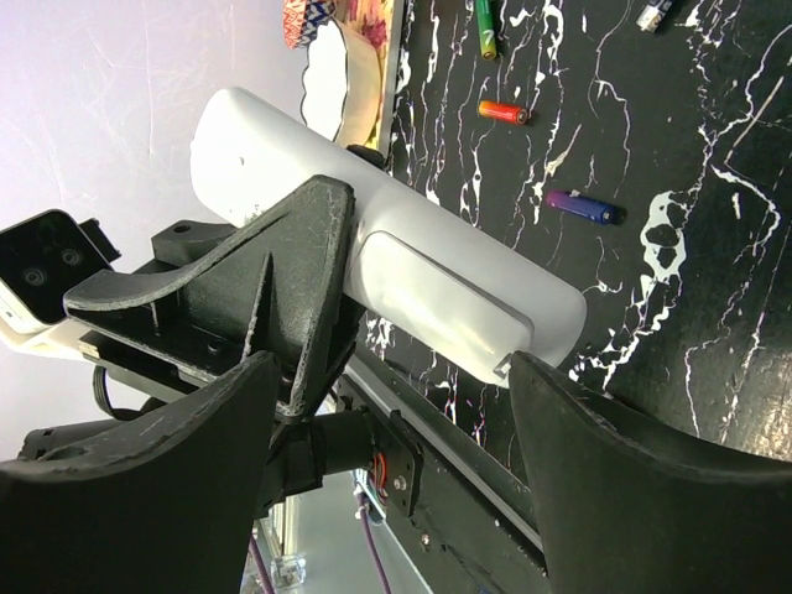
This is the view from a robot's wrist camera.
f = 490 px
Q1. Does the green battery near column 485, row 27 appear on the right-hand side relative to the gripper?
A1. yep

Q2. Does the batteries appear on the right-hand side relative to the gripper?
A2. yep

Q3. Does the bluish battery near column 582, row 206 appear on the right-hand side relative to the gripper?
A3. yep

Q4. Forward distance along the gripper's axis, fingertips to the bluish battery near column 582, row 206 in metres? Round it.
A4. 0.13

